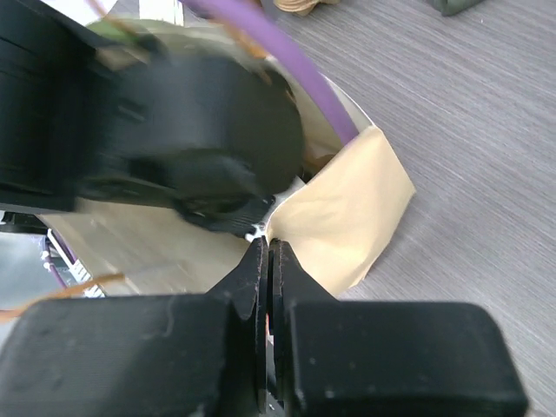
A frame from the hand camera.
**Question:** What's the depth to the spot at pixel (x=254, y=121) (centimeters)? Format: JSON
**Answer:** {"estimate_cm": 12.2}

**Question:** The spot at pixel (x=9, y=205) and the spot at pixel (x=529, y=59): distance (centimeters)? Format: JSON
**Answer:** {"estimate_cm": 45.7}

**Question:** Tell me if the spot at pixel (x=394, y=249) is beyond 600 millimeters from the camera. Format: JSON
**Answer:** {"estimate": false}

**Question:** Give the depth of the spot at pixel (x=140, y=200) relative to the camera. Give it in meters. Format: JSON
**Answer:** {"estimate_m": 0.171}

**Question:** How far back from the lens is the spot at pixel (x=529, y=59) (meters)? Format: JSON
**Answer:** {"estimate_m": 0.354}

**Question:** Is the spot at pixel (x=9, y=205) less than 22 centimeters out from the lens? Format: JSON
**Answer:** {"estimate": true}

